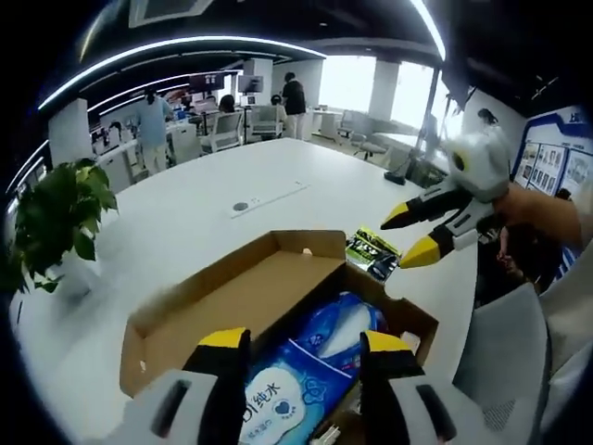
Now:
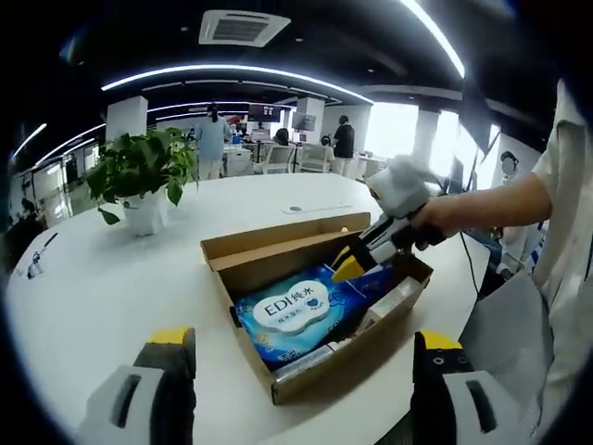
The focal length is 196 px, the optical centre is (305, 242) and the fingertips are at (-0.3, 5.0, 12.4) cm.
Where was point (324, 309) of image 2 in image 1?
[299, 415]
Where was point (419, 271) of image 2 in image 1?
[418, 322]
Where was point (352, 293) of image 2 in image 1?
[331, 375]
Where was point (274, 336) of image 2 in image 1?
out of view
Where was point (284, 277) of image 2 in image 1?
[238, 372]
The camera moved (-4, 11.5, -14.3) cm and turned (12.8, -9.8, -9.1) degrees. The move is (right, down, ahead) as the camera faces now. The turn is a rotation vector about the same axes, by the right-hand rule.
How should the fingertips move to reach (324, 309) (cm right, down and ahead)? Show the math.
Same point in image 1: (299, 415)
Lens distortion: too large to triangulate
Depth by eye ≈ 24.2 cm
Right of the camera ≈ 2.4 cm
Down from the camera ≈ 8.7 cm
From the fingertips = (right, down, depth) − fingertips = (2.4, 8.7, 24.2) − (-0.3, 5.0, 12.4) = (2.7, 3.7, 11.8) cm
Would the fingertips close on that exact spot? no
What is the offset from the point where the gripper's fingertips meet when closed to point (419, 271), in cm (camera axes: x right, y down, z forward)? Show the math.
Same point in image 1: (418, 322)
Lens distortion: too large to triangulate
Depth by eye ≈ 28.6 cm
Right of the camera ≈ 19.0 cm
Down from the camera ≈ 4.9 cm
From the fingertips = (right, down, depth) − fingertips = (19.0, 4.9, 28.6) − (-0.3, 5.0, 12.4) = (19.3, -0.1, 16.2) cm
Would the fingertips close on that exact spot? no
